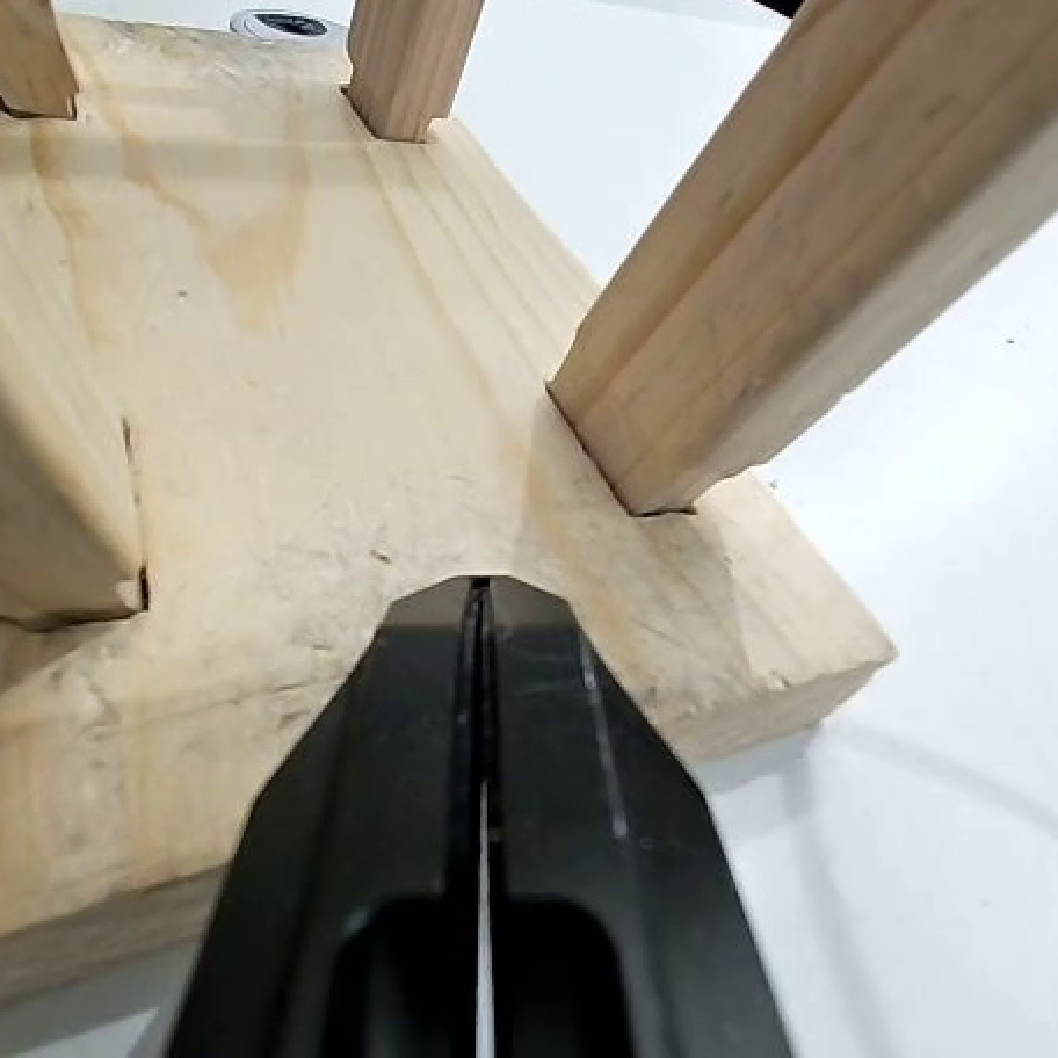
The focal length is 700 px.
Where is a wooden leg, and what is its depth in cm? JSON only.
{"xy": [950, 89], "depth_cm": 8.0}
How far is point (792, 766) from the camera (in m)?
0.13
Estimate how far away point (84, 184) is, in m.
0.16
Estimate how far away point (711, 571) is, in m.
0.12
